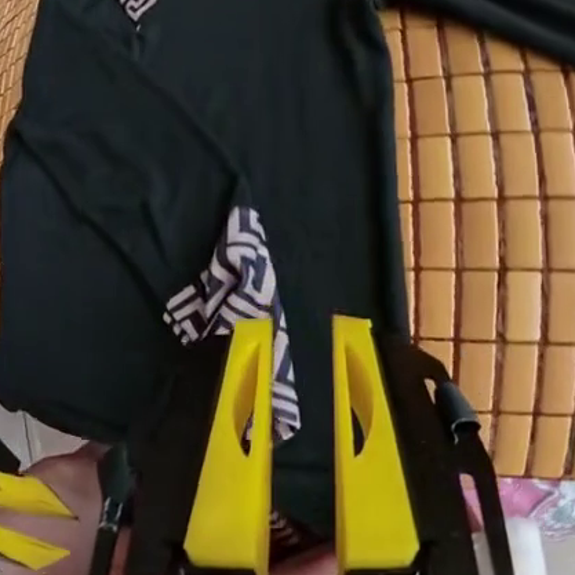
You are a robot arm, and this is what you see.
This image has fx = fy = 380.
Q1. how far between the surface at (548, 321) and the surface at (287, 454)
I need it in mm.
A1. 164

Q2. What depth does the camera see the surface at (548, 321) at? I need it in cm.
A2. 17

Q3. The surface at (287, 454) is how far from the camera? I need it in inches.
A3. 8

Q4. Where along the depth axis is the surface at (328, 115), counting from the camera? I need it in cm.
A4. 22

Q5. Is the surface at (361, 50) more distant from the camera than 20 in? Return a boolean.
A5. False

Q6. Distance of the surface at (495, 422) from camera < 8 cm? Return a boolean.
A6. False

